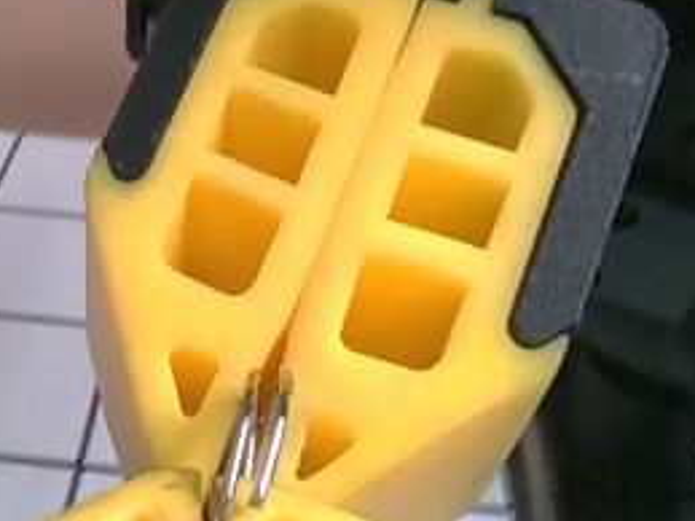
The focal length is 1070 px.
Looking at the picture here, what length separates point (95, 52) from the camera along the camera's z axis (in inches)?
29.76

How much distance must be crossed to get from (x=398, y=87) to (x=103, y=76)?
2.271ft

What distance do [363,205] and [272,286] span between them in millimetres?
13

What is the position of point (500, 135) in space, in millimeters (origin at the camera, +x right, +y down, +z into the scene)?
(17, -14, 120)

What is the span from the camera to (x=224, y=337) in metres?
0.10

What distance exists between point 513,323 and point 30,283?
531 millimetres

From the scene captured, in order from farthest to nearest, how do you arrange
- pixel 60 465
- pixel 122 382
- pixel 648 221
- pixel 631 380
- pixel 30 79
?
pixel 30 79, pixel 60 465, pixel 631 380, pixel 648 221, pixel 122 382

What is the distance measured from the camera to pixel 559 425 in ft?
1.69

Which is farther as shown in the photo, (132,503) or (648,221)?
(648,221)

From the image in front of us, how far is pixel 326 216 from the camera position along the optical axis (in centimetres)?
10.8

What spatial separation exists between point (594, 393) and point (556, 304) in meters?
0.40

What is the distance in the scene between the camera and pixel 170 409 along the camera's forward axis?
10.1 cm

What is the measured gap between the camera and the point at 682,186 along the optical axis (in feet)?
0.53

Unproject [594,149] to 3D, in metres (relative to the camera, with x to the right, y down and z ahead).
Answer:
(0.025, -0.012, 0.113)

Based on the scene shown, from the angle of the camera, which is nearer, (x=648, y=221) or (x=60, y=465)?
(x=648, y=221)

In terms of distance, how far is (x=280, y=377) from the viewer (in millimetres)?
102

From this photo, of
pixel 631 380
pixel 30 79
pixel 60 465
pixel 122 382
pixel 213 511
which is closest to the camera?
pixel 213 511

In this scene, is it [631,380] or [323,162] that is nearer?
[323,162]

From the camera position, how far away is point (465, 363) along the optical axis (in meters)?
0.10

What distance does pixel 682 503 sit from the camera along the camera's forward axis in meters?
0.51

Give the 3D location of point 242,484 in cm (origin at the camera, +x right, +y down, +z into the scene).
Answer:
(-0.9, 1.8, 9.0)

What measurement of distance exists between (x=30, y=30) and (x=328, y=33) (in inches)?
26.91
